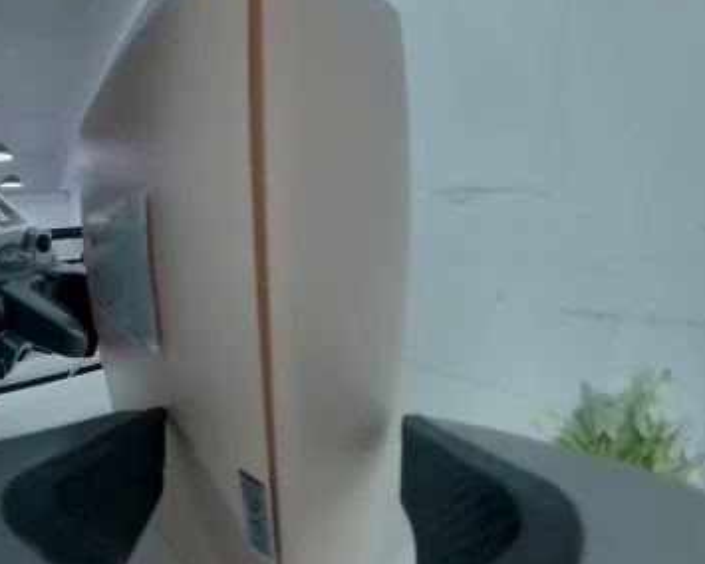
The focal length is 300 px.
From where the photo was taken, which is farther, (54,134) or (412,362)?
(54,134)

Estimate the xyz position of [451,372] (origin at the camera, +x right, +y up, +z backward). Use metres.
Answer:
(0.166, -0.148, -0.494)

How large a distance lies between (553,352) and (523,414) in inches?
3.70

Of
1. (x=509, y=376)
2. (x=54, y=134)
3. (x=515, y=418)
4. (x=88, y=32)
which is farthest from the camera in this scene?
(x=54, y=134)

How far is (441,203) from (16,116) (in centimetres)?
573.3

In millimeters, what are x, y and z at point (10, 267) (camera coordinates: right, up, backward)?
(-269, 9, -142)

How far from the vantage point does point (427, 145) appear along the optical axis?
46.0 cm

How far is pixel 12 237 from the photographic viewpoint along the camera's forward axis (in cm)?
14.6

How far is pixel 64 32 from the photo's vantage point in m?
1.75

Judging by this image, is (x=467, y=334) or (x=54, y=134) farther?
(x=54, y=134)

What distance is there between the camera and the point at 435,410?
41.9cm

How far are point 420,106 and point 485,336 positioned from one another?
1.227ft

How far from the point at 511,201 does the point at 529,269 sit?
0.315 ft

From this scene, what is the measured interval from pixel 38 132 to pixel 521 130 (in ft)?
19.93

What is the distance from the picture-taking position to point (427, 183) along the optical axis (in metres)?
0.47

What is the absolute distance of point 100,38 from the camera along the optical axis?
4.430 ft

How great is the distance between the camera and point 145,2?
891 mm

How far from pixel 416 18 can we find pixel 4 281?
0.65 meters

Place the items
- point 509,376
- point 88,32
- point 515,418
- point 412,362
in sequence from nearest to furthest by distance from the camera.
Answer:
point 515,418
point 509,376
point 412,362
point 88,32

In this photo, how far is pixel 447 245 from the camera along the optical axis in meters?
0.47

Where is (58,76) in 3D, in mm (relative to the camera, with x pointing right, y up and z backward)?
(-3724, 2792, -2218)

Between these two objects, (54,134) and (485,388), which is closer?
(485,388)

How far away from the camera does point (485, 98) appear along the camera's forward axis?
0.40 meters
